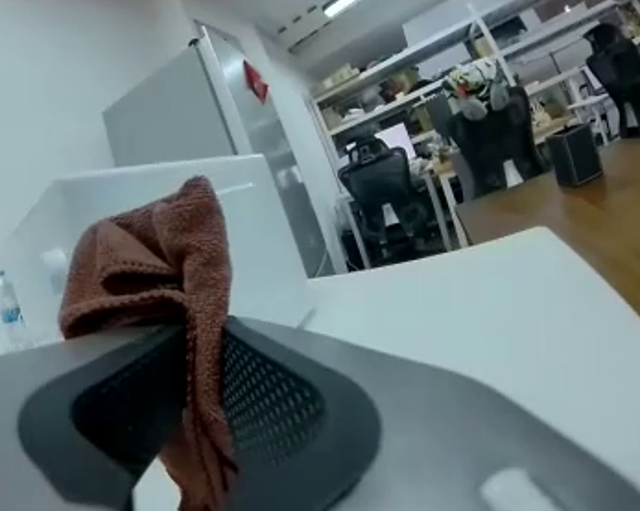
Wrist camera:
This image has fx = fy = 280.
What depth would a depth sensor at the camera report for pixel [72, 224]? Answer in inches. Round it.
6 inches
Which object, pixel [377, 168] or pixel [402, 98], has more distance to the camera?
Pixel [402, 98]
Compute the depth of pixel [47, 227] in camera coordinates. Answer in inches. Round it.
6 inches
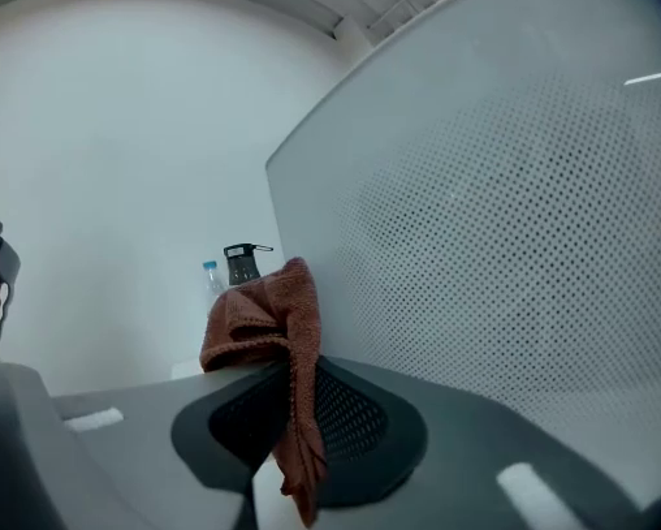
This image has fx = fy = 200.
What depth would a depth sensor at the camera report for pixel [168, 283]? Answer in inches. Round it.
15 inches
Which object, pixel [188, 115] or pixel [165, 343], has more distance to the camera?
Pixel [188, 115]
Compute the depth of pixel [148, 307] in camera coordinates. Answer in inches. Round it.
14 inches
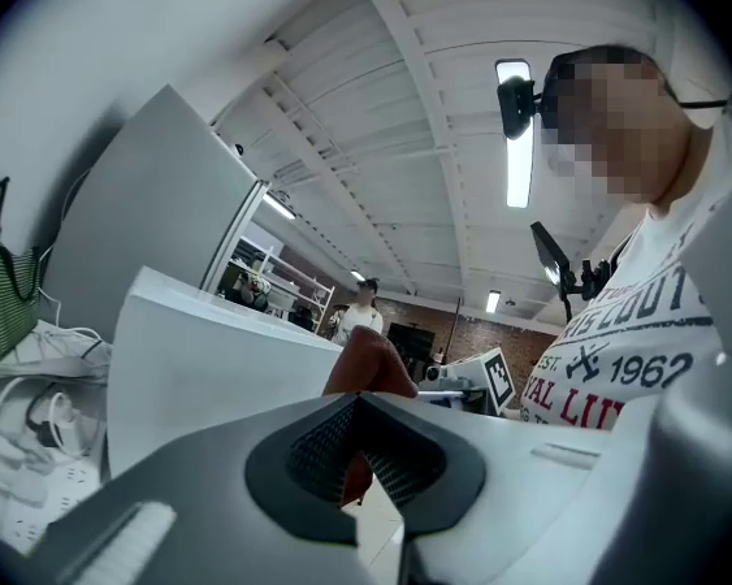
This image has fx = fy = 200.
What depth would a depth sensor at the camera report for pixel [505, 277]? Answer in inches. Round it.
131 inches
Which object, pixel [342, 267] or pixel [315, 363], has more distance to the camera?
Pixel [342, 267]
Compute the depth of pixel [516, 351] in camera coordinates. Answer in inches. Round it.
155 inches
